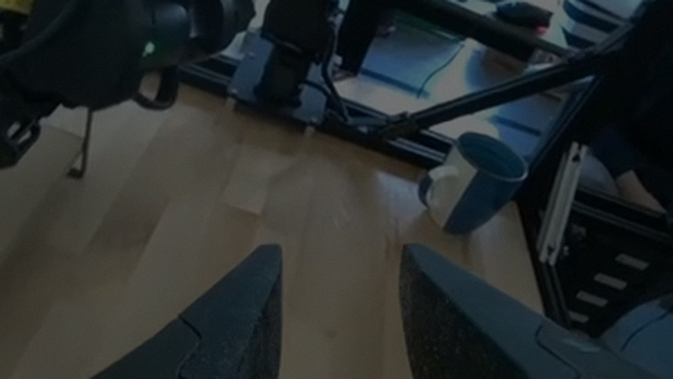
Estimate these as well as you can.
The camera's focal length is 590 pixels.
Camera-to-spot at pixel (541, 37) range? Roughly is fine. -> I'd say 119 centimetres.
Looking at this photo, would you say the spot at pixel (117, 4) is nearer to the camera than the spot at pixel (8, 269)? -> yes
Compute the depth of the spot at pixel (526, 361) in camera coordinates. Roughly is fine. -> I'd estimate 7 centimetres.
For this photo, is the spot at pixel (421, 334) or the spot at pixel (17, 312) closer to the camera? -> The spot at pixel (421, 334) is nearer the lens.
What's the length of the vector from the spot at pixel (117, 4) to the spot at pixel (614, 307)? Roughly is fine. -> Best guess: 85 centimetres.
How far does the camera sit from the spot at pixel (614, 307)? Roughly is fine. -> 90 centimetres.
